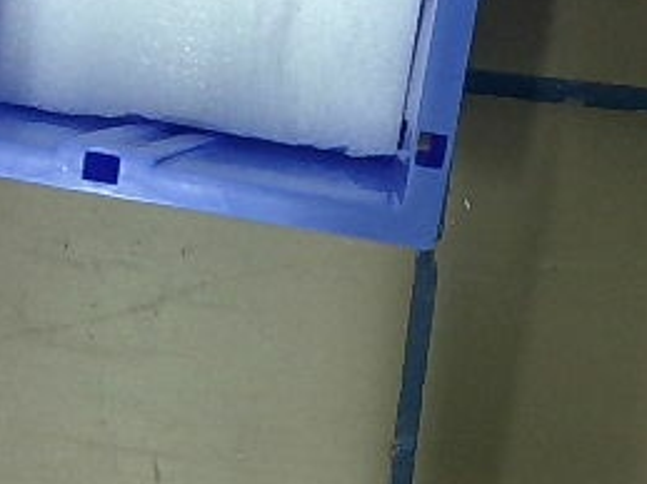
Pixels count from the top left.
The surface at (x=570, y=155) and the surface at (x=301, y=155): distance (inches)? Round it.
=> 5 in
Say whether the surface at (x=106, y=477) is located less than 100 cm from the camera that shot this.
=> yep
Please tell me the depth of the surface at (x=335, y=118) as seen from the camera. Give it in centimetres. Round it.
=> 44 cm
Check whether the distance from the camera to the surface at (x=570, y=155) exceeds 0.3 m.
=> yep
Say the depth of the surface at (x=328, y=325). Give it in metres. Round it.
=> 0.49 m
